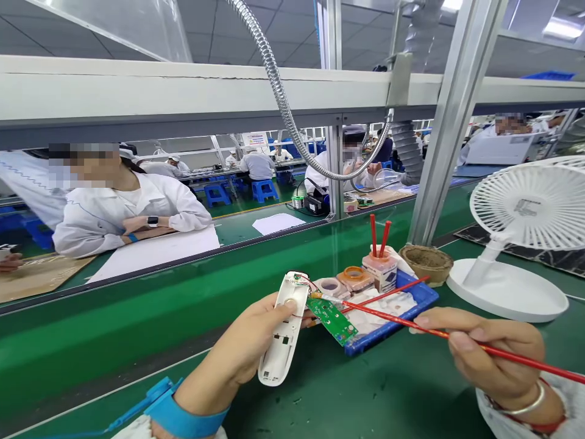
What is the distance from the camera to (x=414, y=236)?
0.502 metres

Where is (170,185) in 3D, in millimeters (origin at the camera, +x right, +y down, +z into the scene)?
(-531, -198, 830)

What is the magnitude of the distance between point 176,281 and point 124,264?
254 mm

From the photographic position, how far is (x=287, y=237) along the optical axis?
669mm

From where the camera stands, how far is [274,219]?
86.9cm

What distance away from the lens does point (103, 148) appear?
2.155ft

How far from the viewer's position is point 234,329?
19.9 cm

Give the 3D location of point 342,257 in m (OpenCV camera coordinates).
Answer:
(0.258, 0.257, 0.979)

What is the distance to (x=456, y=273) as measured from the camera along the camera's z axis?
0.399m

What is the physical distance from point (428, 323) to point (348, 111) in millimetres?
672

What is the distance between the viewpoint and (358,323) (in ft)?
1.000

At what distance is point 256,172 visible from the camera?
3515 mm

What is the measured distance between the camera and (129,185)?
2.523 feet

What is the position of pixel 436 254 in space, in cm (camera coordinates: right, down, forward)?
(33.1, 10.7, 43.1)

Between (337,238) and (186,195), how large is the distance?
28.60 inches

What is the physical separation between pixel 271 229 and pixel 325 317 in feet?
1.842

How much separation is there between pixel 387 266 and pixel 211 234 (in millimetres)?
693
